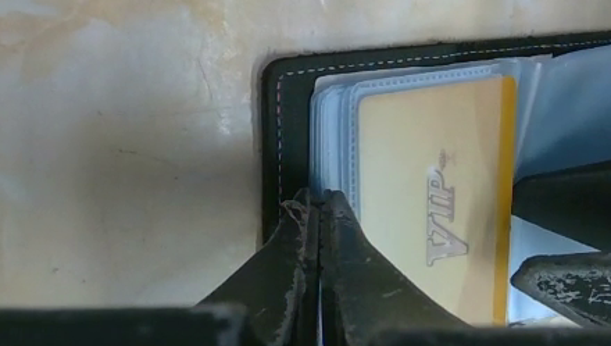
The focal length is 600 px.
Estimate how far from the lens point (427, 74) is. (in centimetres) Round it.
16
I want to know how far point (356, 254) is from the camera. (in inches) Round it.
4
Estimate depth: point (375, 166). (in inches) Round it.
6
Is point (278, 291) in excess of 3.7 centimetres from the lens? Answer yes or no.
yes
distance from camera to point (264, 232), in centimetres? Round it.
15
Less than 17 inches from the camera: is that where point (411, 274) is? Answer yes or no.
yes
